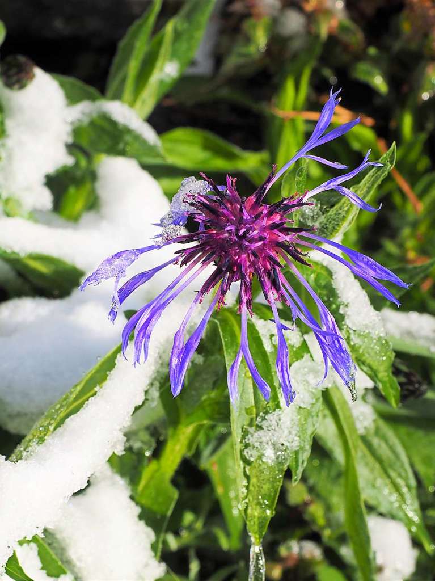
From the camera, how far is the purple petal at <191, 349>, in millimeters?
163 mm.
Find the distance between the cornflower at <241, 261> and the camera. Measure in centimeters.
16.6 cm.
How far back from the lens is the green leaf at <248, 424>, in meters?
0.177 m.
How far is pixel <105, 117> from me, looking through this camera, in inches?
9.5 in.
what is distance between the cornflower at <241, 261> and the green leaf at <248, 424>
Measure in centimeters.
3.2 cm.
